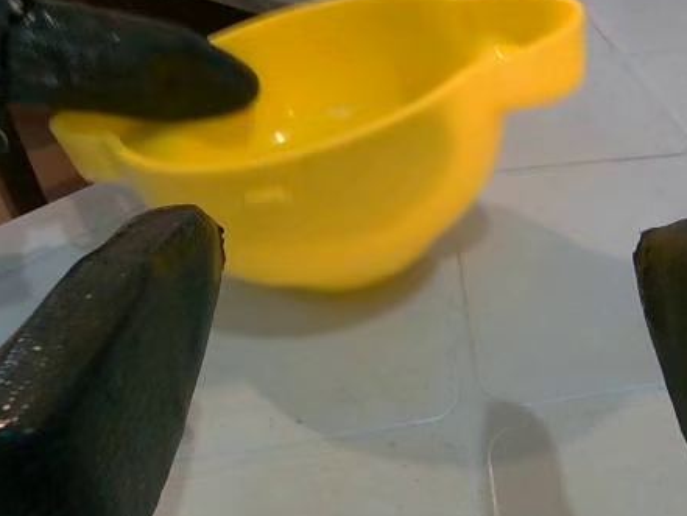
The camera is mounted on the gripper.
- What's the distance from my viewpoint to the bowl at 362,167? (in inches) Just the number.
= 5.5
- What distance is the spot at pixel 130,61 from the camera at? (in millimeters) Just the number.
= 172
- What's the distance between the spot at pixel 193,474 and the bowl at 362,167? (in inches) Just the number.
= 3.1
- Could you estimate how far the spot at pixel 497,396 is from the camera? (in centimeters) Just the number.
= 15.9
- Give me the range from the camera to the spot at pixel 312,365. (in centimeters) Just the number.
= 17.2
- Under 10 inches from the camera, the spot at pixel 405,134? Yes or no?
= yes
